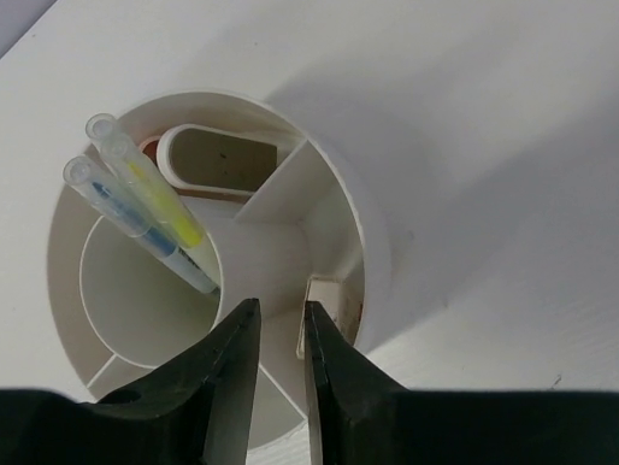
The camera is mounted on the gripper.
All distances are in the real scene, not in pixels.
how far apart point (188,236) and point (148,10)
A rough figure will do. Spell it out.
twenty-two centimetres
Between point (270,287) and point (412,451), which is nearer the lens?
point (412,451)
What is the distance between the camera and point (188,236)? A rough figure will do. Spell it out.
fifteen centimetres
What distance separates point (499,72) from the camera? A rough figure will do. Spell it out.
twenty-four centimetres
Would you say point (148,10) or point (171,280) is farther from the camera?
point (148,10)
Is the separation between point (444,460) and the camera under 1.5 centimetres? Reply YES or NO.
NO
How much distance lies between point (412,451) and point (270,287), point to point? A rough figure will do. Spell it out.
fifteen centimetres
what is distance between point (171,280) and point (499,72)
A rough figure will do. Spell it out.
nineteen centimetres
